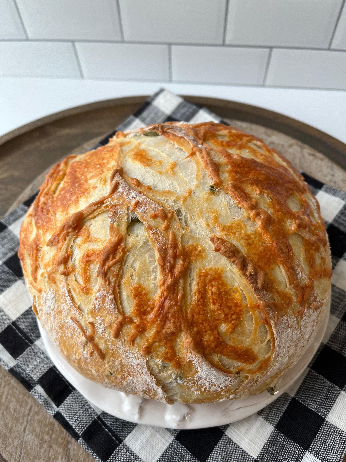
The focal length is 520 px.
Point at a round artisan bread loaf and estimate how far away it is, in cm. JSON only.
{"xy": [178, 263], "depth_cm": 37.0}
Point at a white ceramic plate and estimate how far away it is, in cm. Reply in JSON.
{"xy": [176, 409], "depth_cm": 39.7}
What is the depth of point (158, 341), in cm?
36.6
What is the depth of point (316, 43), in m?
0.585
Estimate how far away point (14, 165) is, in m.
0.540
